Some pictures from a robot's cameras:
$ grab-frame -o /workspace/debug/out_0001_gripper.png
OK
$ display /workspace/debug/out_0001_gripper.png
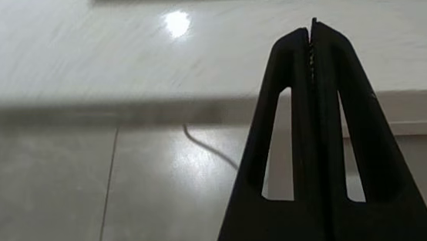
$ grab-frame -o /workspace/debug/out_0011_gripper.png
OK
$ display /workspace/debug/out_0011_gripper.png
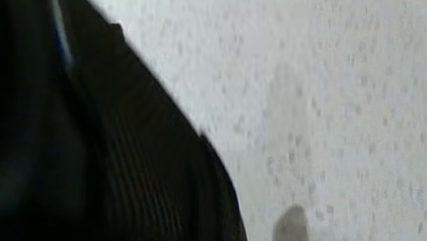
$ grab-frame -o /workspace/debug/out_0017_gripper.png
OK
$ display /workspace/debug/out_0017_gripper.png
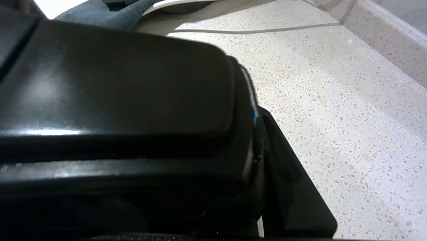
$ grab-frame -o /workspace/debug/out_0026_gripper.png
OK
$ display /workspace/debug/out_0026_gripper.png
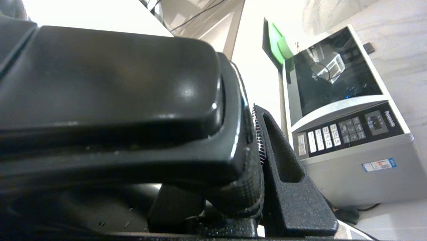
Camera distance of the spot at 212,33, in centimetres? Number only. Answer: 108.9
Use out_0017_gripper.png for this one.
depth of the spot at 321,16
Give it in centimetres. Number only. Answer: 40.3
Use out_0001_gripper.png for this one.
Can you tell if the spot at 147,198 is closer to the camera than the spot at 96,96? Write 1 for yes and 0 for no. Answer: 0
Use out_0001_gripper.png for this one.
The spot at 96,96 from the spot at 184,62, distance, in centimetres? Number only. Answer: 5.8
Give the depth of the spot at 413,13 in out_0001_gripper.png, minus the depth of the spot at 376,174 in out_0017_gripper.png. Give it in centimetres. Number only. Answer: 9.6
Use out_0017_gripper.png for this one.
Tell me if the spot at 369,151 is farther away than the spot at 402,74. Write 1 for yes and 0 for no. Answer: 0
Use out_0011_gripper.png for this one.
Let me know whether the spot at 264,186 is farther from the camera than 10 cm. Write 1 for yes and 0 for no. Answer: 1
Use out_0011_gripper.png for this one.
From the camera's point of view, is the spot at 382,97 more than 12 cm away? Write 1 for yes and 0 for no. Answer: 1
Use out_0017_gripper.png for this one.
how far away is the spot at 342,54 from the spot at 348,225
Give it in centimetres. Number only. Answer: 26.5
